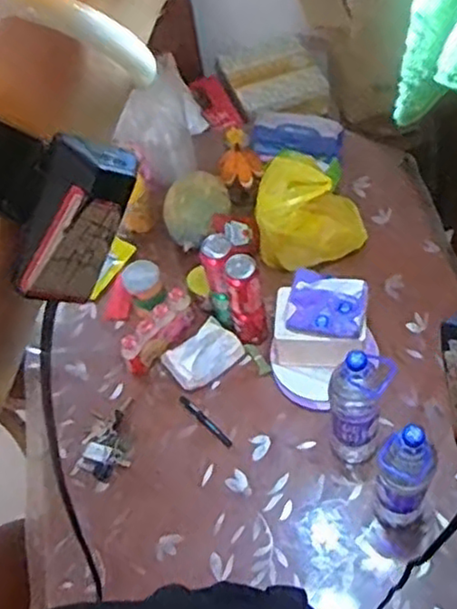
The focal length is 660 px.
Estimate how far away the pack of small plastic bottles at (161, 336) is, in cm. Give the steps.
Edges: (126, 364), (191, 299)
True size ~ 18.3 cm
Apparent size = sqrt((191 - 126)**2 + (364 - 299)**2) = 92 px
Distance = focal length * true size / apparent size = 660 * 18.3 / 92 = 131.3 cm
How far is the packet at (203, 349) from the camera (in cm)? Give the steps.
Edges: (175, 380), (234, 334)
True size ~ 14.8 cm
Apparent size = sqrt((234 - 175)**2 + (380 - 334)**2) = 75 px
Distance = focal length * true size / apparent size = 660 * 14.8 / 75 = 130.2 cm
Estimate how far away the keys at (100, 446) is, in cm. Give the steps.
Edges: (127, 398), (102, 483)
True size ~ 16.6 cm
Apparent size = sqrt((127 - 102)**2 + (483 - 398)**2) = 89 px
Distance = focal length * true size / apparent size = 660 * 16.6 / 89 = 123.1 cm
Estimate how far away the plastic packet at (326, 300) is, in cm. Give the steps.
Edges: (286, 302), (368, 302)
True size ~ 14.5 cm
Apparent size = 368 - 286 = 82 px
Distance = focal length * true size / apparent size = 660 * 14.5 / 82 = 116.7 cm
